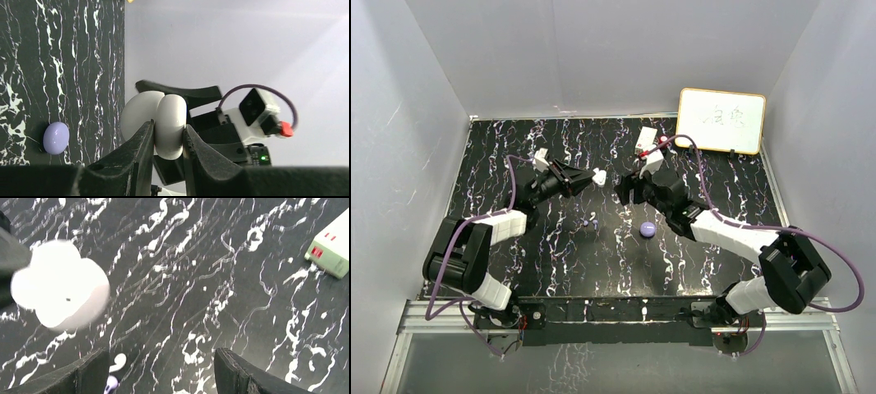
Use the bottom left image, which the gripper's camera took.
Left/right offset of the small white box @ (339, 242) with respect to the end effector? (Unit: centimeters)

Around 21.1 cm to the right.

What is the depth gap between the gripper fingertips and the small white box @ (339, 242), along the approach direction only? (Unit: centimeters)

17.3 cm or so.

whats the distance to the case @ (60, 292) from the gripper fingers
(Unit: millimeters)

approx 71 mm

